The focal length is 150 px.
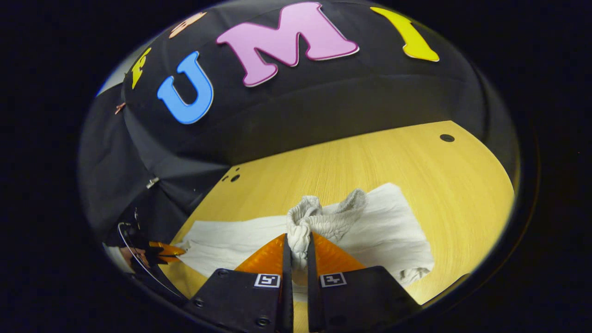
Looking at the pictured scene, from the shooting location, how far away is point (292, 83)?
0.385 metres

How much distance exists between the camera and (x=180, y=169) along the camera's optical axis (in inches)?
27.40

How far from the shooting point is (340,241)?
183 mm

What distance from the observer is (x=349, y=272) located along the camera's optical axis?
5.7 centimetres

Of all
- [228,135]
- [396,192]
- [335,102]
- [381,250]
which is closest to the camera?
[381,250]

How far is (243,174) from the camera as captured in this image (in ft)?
2.093

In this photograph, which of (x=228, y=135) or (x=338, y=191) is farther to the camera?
(x=228, y=135)

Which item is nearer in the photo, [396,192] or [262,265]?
[262,265]

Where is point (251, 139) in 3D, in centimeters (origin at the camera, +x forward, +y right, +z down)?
(57.8, -18.8, -14.2)

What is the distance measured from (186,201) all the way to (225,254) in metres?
0.788

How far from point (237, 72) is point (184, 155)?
1.978 ft

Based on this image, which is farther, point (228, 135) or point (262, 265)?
point (228, 135)

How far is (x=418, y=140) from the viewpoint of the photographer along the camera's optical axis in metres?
0.345

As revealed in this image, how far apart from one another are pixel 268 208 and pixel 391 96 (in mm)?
553

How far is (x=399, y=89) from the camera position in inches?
12.99

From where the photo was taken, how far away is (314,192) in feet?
1.169

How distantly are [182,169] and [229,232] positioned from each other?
664 millimetres

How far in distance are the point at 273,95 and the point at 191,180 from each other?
29.55 inches

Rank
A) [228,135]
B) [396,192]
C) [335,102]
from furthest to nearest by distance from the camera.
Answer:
[228,135]
[335,102]
[396,192]

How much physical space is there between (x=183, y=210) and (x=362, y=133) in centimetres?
111.6

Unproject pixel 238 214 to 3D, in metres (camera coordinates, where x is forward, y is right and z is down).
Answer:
(0.401, -0.175, 0.149)

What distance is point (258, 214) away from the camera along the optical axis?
0.368 metres

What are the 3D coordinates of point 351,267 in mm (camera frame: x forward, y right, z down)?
(67, 33, 67)
